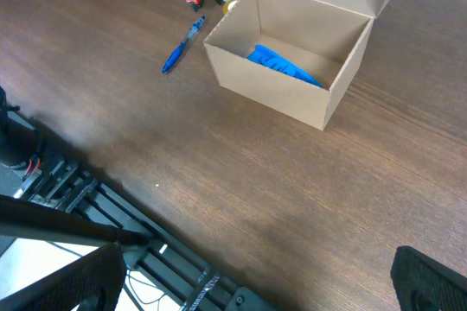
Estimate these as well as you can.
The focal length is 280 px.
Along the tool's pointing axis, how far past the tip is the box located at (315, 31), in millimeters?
417 mm.
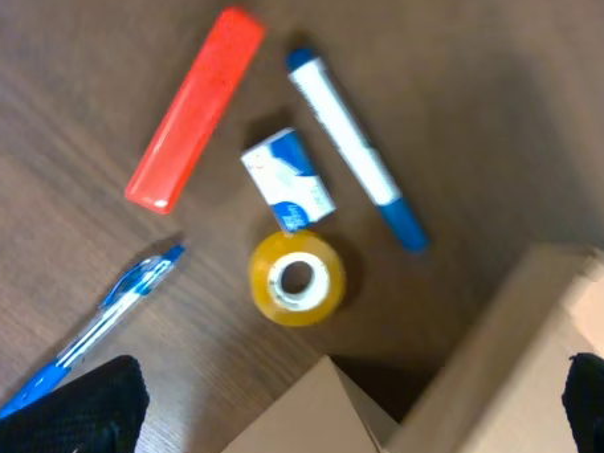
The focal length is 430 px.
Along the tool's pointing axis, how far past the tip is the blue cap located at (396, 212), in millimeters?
174 mm.
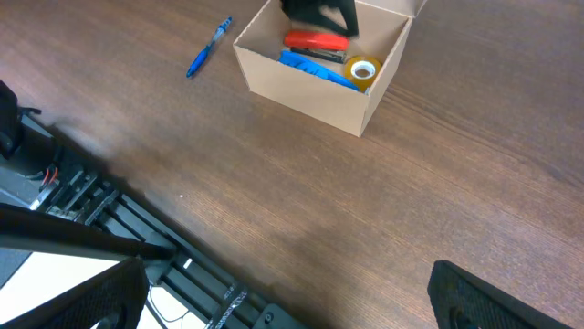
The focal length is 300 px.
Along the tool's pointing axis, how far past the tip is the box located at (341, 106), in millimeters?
303 mm.
